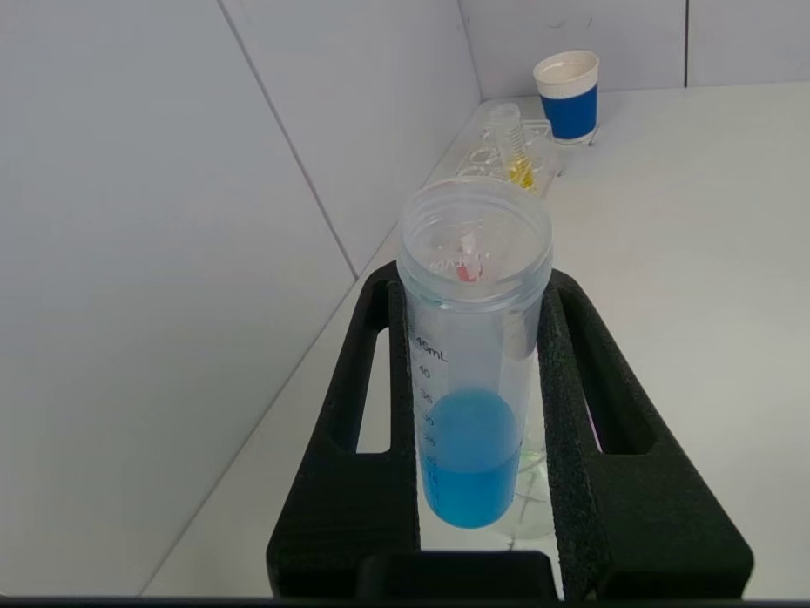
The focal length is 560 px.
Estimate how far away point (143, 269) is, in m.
0.41
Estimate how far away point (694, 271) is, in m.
0.52
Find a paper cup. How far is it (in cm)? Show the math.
Position in the image: (564, 74)
Endpoints: (566, 52), (566, 143)
Size in pixels = 143 - 52 = 91 px
Real size ~ 10.7 cm
Depth = focal length * real size / size in pixels = 560 * 10.7 / 91 = 65.8 cm
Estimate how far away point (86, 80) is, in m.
0.35
